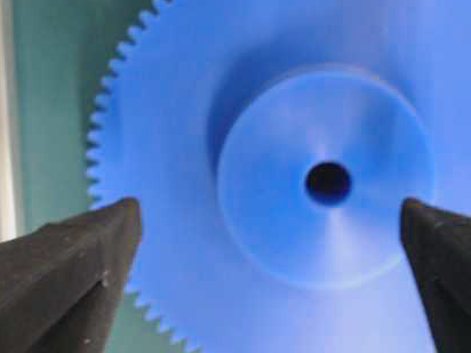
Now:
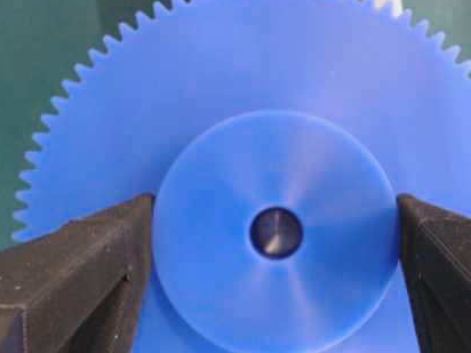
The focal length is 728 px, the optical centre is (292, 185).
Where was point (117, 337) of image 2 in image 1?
moved
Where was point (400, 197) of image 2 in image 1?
moved
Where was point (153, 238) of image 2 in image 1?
moved
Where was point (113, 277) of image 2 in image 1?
on the gripper
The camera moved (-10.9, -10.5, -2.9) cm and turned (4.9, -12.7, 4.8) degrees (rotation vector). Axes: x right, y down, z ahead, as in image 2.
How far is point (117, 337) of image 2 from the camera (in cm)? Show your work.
Match in image 1: it moved, so can't triangulate
Depth: about 14.1 cm
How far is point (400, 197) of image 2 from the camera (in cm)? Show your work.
Match in image 1: it moved, so can't triangulate
Depth: about 16.1 cm
